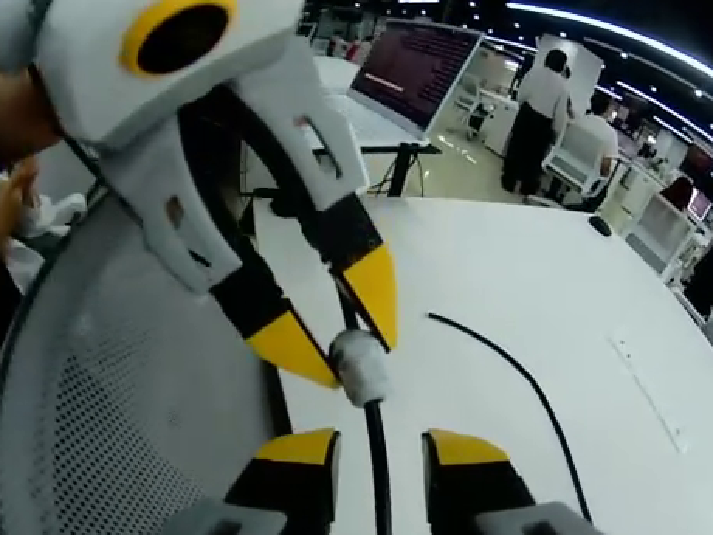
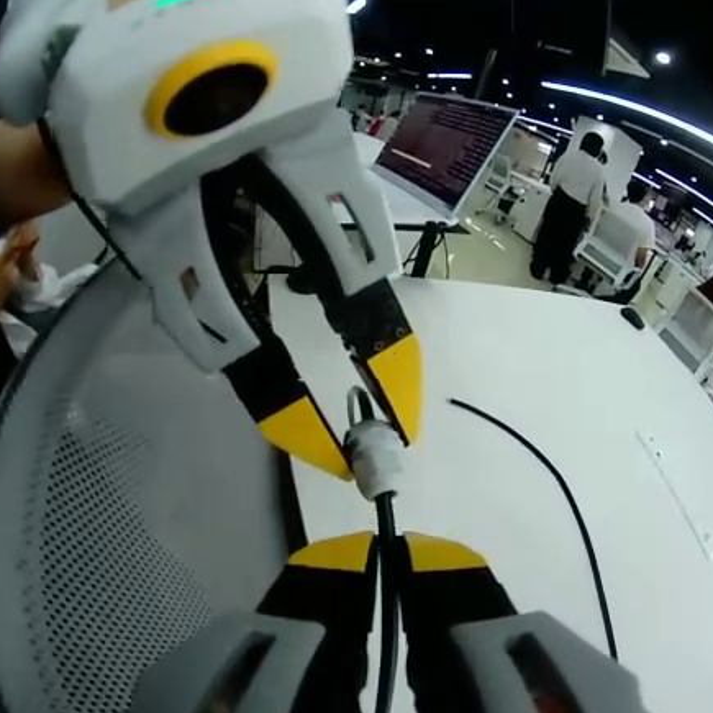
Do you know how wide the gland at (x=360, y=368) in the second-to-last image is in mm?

20

